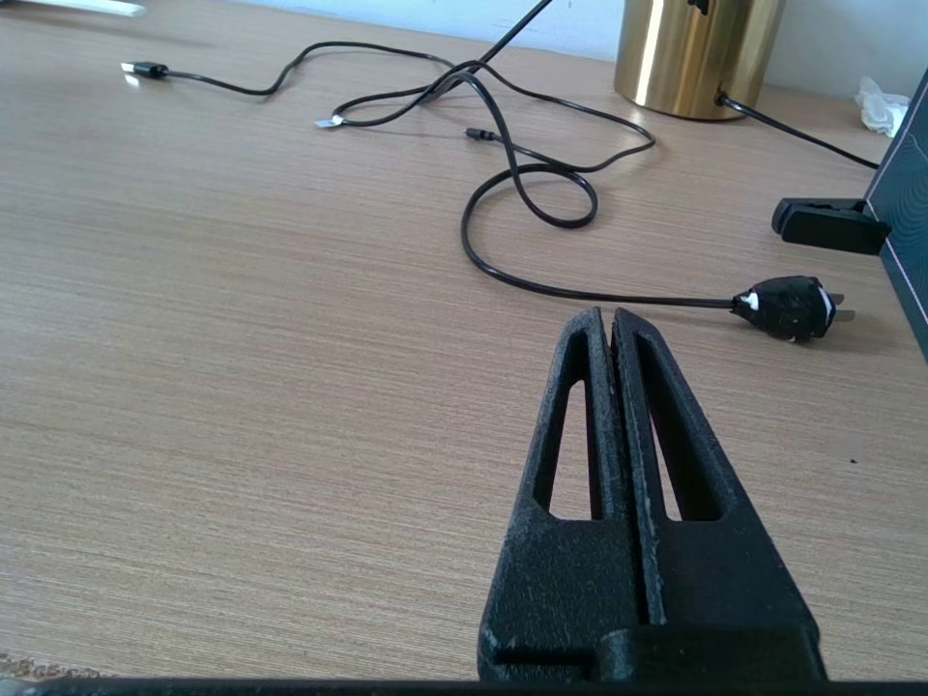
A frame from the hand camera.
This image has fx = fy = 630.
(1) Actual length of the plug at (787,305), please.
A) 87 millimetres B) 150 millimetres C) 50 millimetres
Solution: C
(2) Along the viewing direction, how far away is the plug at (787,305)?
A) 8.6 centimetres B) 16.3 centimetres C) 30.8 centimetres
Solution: C
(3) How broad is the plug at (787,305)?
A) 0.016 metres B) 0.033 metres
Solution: B
